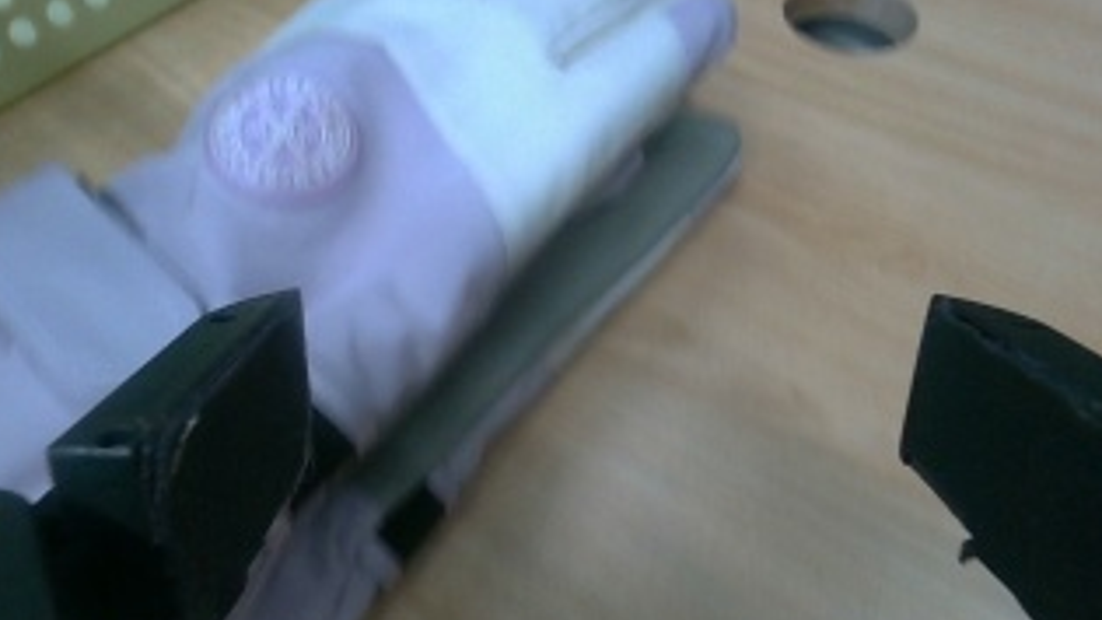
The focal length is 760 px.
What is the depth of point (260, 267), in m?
0.144
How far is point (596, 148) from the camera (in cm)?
16.4
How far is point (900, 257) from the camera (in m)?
0.220
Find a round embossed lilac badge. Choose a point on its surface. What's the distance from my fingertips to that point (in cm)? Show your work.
Where the fingertips would meet: pixel (590, 345), depth ≈ 11.2 cm
Round embossed lilac badge: pixel (281, 131), depth ≈ 15.2 cm
Forward = object depth - fingertip depth = 15.2 - 11.2 = 4.0 cm
Right of the fingertips ≈ -5.9 cm
Down from the fingertips ≈ -4.0 cm
Distance = sqrt(forward^2 + right^2 + down^2) = sqrt(4.0^2 + (-5.9)^2 + (-4.0)^2) = 8.2 cm
